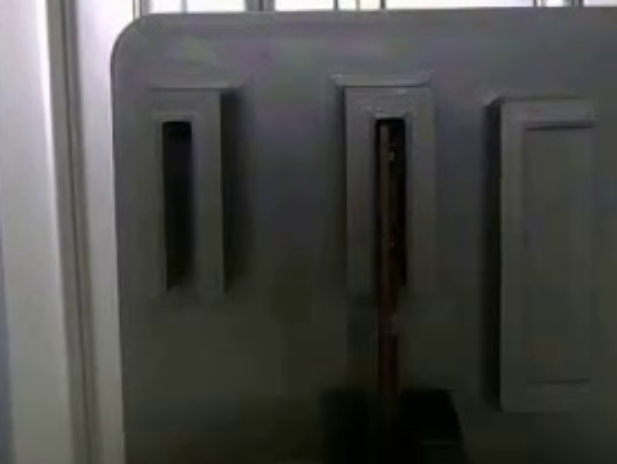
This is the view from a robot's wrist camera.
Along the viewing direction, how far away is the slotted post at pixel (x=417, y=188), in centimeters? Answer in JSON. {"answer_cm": 15.8}
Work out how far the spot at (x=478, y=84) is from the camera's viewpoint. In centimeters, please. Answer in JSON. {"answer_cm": 16.5}
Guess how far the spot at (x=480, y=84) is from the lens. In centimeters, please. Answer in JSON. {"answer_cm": 16.5}
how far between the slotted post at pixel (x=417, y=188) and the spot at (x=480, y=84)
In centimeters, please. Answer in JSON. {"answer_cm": 2.5}
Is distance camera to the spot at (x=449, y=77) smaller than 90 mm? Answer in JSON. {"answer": false}
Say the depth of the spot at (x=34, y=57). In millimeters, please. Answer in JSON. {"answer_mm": 174}
